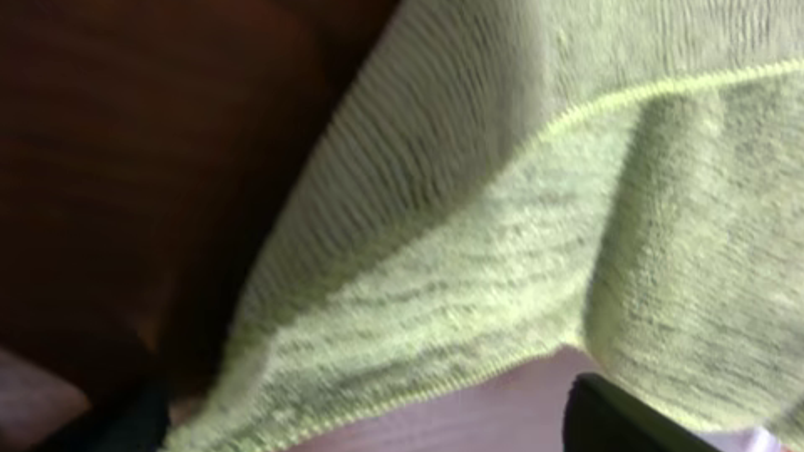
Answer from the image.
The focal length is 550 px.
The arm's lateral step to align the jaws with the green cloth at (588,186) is 7.1 cm right.
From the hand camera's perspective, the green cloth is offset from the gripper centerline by 0.7 cm up.
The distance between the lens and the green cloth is 16.3 cm.
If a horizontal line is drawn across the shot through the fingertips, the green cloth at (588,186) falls above it.
